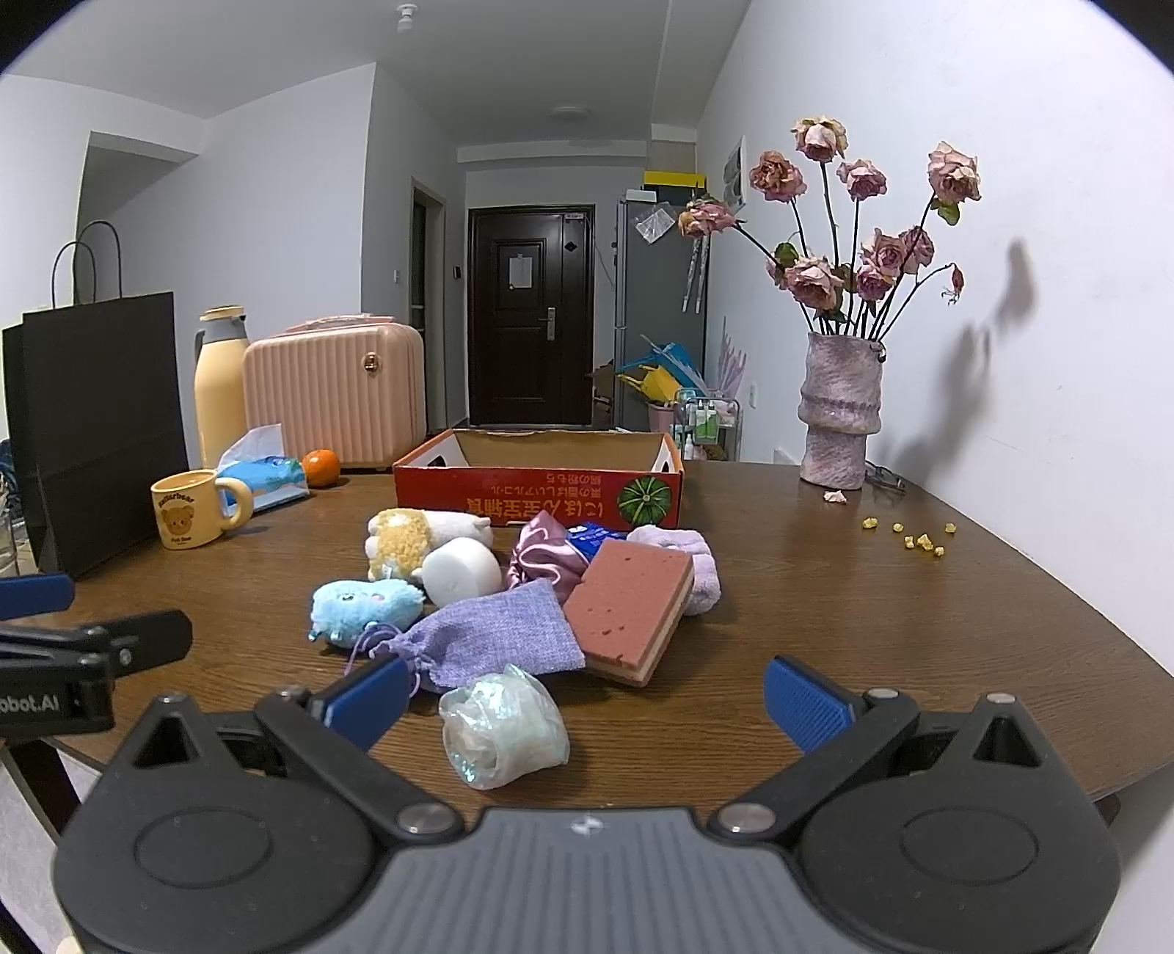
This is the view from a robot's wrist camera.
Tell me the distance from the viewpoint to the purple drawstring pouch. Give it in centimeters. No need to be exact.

33 centimeters

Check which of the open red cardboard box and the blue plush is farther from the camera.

The open red cardboard box

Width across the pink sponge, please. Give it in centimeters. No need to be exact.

8 centimeters

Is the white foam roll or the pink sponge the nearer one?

The pink sponge

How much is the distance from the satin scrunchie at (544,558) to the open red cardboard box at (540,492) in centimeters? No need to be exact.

18 centimeters

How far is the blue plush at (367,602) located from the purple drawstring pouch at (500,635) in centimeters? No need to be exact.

11 centimeters

